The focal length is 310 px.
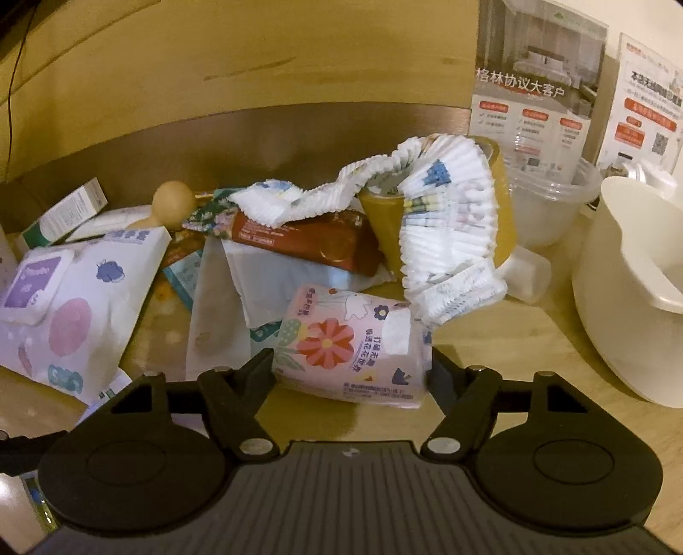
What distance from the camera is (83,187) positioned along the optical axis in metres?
0.239

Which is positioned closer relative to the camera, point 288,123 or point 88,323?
point 88,323

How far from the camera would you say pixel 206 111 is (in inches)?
8.93

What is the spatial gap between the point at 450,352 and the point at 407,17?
0.230 m

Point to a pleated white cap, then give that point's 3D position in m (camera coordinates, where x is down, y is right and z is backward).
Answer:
[448, 221], at (-0.024, 0.043, -0.132)

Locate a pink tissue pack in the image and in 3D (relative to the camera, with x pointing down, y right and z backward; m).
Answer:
(341, 345), at (0.027, -0.003, -0.127)

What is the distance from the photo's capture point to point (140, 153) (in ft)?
0.820

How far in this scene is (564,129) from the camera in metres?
0.250

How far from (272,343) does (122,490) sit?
0.130 m

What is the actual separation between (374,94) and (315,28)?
0.071 metres

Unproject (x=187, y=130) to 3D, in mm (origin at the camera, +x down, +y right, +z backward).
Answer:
(-132, -144, -238)

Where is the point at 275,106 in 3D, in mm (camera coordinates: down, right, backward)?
(-138, -59, -227)

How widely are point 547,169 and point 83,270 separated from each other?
43.4cm

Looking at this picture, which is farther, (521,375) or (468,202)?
(521,375)

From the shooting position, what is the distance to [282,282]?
0.193 m

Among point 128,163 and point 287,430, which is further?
point 128,163

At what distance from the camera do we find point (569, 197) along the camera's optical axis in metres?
0.172

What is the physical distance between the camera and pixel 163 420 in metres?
0.059

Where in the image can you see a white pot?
[631,299]

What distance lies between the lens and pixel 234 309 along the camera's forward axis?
18.2 cm
